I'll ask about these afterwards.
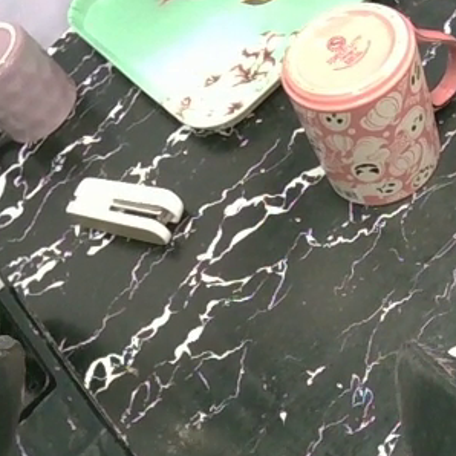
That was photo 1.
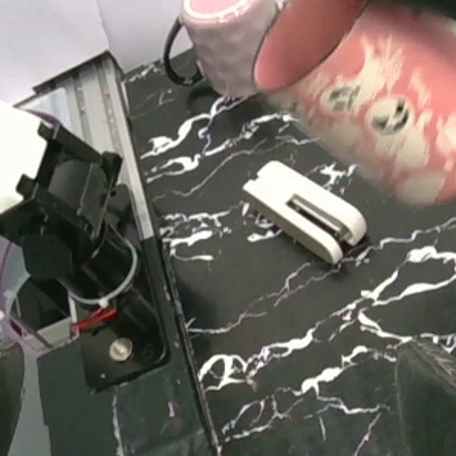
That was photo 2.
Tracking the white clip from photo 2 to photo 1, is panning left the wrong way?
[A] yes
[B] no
B
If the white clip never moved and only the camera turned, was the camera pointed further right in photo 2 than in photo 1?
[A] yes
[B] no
B
